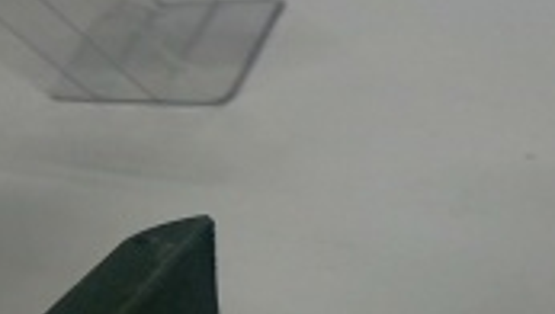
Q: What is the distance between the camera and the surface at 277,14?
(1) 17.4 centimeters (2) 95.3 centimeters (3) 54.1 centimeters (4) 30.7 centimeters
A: (4) 30.7 centimeters
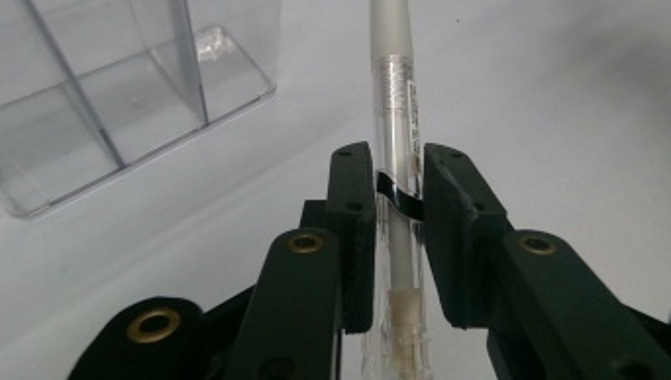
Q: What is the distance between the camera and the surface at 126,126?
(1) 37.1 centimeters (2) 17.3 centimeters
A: (2) 17.3 centimeters
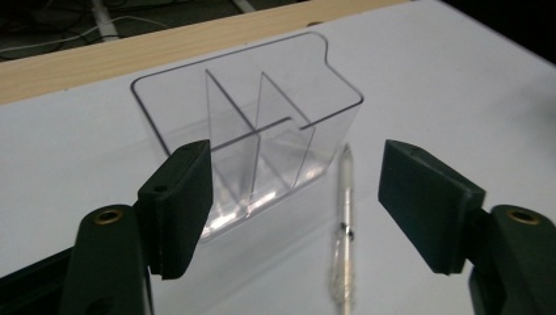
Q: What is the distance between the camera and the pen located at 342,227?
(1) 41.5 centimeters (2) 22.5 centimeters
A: (2) 22.5 centimeters
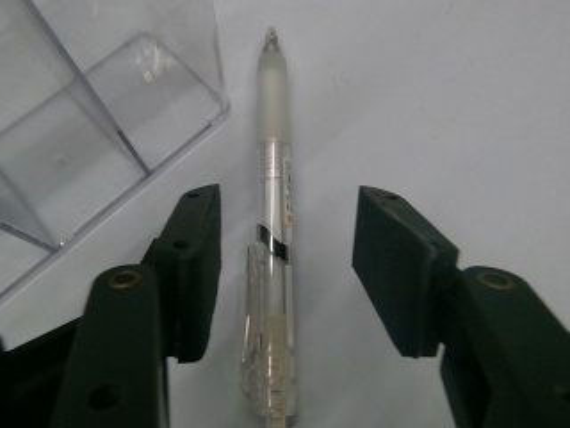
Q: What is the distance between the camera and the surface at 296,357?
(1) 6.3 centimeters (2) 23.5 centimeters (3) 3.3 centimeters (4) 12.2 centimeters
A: (4) 12.2 centimeters
